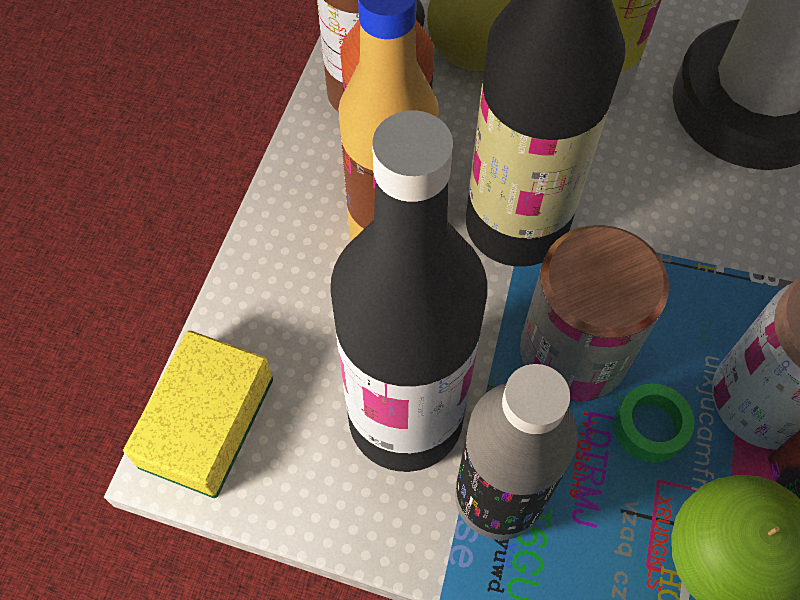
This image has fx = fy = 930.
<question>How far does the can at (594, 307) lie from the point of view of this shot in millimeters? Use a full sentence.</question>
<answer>In camera coordinates, the can at (594, 307) has a depth of 525 millimetres.</answer>
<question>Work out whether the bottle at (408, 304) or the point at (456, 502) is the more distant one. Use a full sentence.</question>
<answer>Of the two, the bottle at (408, 304) and the point at (456, 502), the farther is the point at (456, 502).</answer>
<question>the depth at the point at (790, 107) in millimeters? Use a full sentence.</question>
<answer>The image puts the point at (790, 107) at a depth of 675 millimetres.</answer>
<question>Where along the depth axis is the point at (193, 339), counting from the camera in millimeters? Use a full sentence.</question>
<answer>The distance between the lens and the point at (193, 339) is 599 millimetres.</answer>
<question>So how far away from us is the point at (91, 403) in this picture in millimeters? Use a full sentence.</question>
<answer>In this image, the depth of the point at (91, 403) is roughly 1477 millimetres.</answer>
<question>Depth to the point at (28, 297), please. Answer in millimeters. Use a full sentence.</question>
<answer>The range from the camera to the point at (28, 297) is 1561 millimetres.</answer>
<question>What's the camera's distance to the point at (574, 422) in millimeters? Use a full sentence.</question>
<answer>The distance from the camera to the point at (574, 422) is 475 millimetres.</answer>
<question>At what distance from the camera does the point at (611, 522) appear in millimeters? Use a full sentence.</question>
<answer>Measured from the camera, the point at (611, 522) is 581 millimetres away.</answer>
